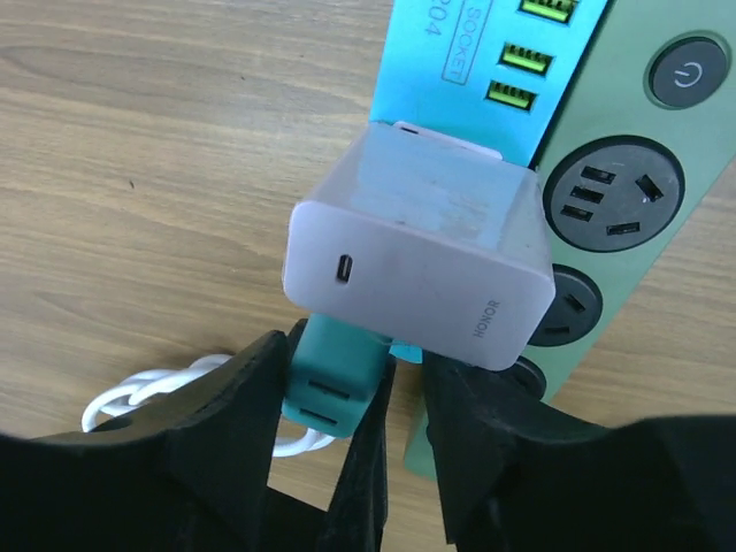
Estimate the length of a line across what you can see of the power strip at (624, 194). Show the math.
Real size: about 4.7 cm
Edges: (541, 153), (683, 223)
Size in the image = sqrt((683 - 541)^2 + (223 - 153)^2) = 158 px
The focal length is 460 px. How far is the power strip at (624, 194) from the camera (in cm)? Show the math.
Distance from the camera = focal length * real size / size in the image = 460 * 4.7 / 158 = 13.7 cm
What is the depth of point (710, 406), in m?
0.210
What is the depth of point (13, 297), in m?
0.296
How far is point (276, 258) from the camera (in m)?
0.219
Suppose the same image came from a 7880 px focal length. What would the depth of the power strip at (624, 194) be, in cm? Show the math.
Distance from the camera = focal length * real size / size in the image = 7880 * 4.7 / 158 = 234.4 cm
